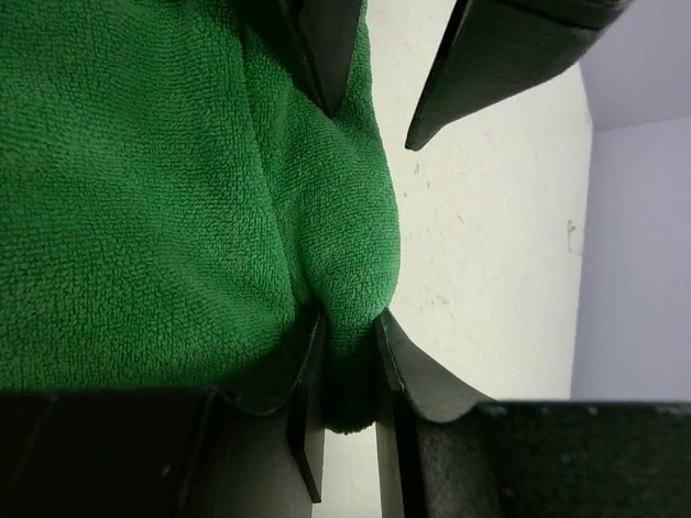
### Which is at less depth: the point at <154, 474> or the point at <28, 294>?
the point at <154, 474>

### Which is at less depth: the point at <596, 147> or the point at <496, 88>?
the point at <496, 88>

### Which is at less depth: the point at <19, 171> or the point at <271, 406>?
the point at <271, 406>

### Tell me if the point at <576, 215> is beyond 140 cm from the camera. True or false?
false

